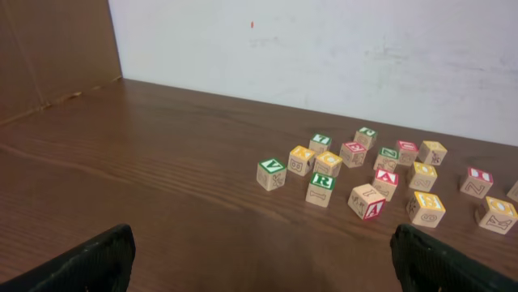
Input: Figure out whether the pale block at 270,166 lies left or right of the hand. Answer in a sentence.
Output: To reach the pale block at 270,166, the hand has to go right.
Input: which one closer to gripper, the green-edged block at 322,181 or the cube at 425,207? Answer in a sentence.
Output: When the green-edged block at 322,181 and the cube at 425,207 are compared by distance to the fingertips, the closer is the green-edged block.
Input: How far in front of the end effector tip, along its axis, is the pale block at 270,166? Answer in a sentence.
Output: The along-axis distance from the fingertips to the pale block at 270,166 works out to 24.3 centimeters.
